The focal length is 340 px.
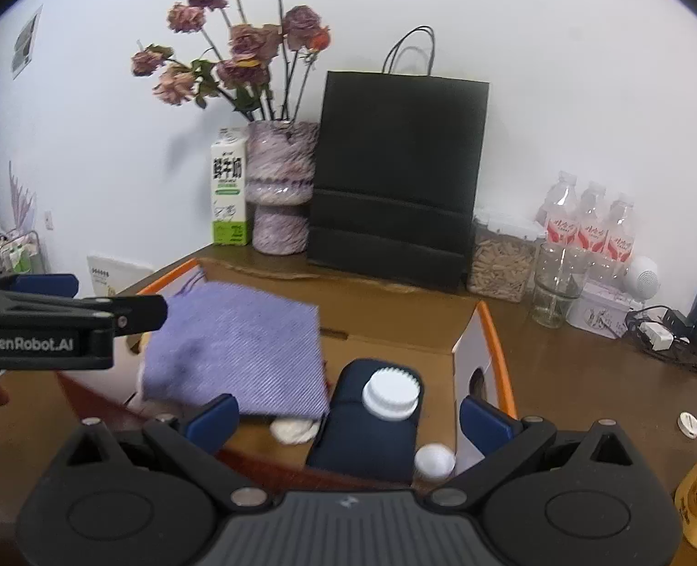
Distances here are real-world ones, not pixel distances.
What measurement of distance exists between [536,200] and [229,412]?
0.585 meters

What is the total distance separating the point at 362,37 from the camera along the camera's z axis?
0.507 metres

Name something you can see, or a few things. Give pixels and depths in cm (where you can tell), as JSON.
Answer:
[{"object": "purple fabric pouch", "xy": [240, 347], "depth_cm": 22.4}, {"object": "small white ball", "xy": [434, 460], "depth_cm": 21.2}, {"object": "glass", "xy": [553, 290]}, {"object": "white screw cap", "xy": [391, 393], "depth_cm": 23.1}]

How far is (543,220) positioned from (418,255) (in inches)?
9.13

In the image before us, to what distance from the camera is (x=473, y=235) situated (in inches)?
19.18

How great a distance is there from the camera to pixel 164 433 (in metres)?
0.073

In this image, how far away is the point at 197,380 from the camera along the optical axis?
20.2cm

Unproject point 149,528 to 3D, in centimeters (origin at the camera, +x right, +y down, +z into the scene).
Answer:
(-3.3, 3.9, 3.8)

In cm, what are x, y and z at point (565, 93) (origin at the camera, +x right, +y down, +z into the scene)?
(36.5, -33.7, 42.8)

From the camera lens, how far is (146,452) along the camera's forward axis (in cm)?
7.0

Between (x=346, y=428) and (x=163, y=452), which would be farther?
(x=346, y=428)

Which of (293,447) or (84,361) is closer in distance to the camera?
(84,361)

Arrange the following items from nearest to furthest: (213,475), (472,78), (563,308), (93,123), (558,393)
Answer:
(213,475)
(558,393)
(563,308)
(472,78)
(93,123)

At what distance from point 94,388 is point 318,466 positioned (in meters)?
0.195

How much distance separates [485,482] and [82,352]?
5.53 inches

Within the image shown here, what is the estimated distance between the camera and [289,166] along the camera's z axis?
533 millimetres

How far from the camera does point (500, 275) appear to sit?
0.490 m

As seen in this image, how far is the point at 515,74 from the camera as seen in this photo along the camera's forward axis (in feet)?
1.477
